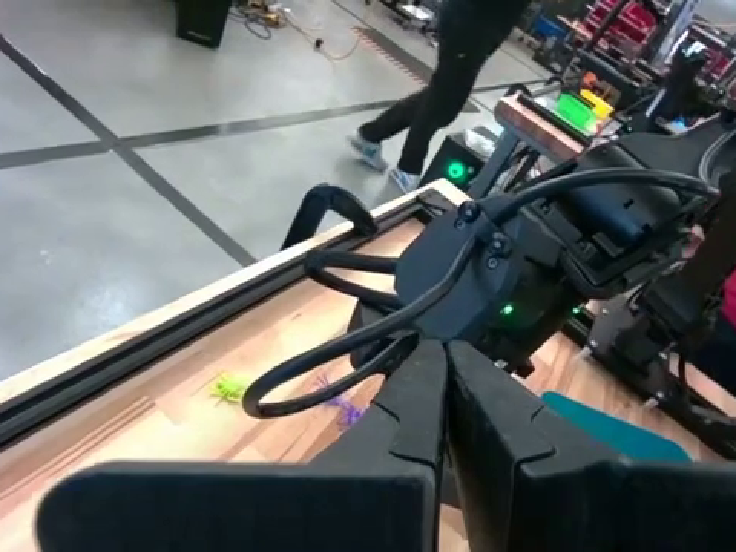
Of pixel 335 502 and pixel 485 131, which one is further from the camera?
pixel 485 131

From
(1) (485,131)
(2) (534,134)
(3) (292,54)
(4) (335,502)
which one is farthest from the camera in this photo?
(3) (292,54)

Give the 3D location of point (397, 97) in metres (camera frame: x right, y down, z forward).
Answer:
(0.249, -1.449, 4.030)

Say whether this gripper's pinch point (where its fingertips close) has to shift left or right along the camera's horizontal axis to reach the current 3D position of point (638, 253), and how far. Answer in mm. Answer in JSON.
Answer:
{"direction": "right", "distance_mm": 124}

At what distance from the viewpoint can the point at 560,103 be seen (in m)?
1.915

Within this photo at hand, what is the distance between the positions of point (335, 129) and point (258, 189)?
1030mm

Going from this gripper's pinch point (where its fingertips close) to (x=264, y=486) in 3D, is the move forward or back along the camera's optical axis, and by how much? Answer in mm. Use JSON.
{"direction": "back", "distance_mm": 73}

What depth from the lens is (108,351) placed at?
0.372 m

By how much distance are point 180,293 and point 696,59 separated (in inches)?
67.12

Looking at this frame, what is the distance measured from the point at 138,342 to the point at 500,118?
5.073 ft

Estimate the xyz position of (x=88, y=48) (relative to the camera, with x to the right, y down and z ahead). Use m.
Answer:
(-1.390, -1.136, 2.568)

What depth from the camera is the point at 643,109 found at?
157.3 cm

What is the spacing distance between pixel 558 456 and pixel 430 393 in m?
0.023

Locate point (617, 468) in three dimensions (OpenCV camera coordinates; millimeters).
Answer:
(21, 16, 39)

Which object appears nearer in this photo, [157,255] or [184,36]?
[157,255]

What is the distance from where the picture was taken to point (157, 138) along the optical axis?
2231 millimetres

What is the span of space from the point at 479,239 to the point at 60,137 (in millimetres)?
2167

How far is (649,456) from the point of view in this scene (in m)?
0.490

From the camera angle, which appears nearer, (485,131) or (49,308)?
(49,308)

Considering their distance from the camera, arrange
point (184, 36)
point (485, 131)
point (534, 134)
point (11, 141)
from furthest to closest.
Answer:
1. point (184, 36)
2. point (485, 131)
3. point (11, 141)
4. point (534, 134)

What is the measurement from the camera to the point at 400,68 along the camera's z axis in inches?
184.63

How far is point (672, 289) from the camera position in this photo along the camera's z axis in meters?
0.576

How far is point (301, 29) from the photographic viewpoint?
14.012ft

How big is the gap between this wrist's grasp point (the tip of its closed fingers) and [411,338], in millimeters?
158

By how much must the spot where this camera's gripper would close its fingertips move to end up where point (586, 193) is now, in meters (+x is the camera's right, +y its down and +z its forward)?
(0.103, -0.066, 0.159)

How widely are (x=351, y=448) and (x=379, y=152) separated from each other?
9.787ft

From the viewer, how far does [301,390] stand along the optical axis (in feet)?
1.426
